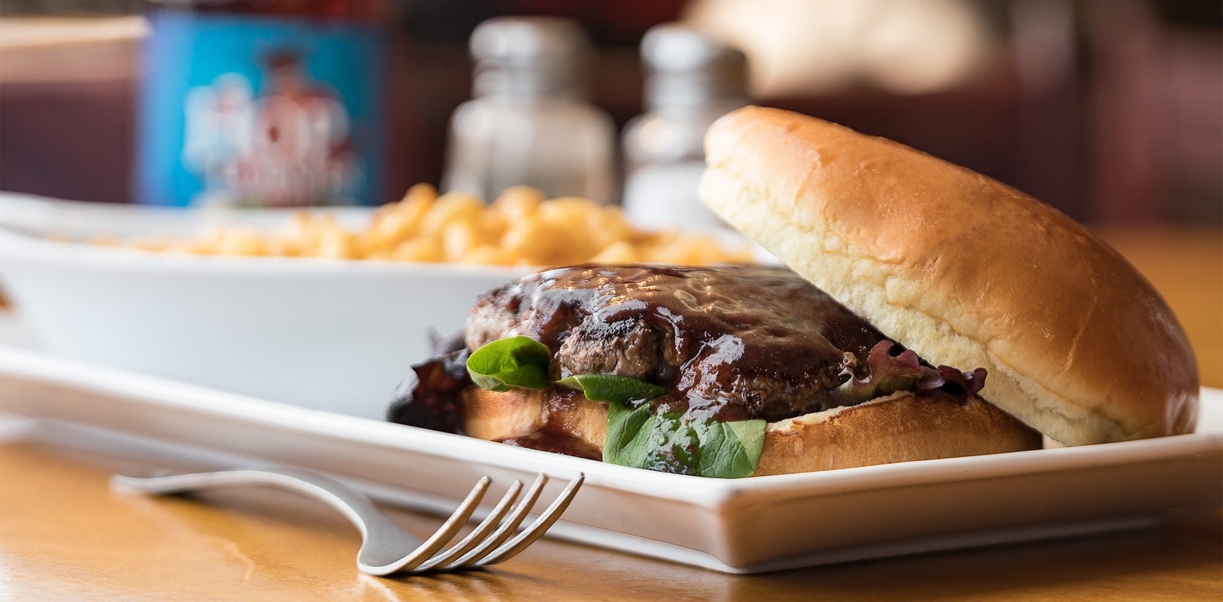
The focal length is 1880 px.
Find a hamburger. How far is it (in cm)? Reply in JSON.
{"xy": [823, 327], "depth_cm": 37.0}
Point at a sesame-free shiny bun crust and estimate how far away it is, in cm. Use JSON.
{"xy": [960, 271], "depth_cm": 37.0}
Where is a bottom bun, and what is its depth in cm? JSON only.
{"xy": [783, 435], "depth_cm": 34.6}
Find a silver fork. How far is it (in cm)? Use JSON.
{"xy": [381, 530], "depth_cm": 35.1}
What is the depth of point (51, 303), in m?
0.514
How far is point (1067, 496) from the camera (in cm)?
35.2
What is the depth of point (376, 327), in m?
0.467
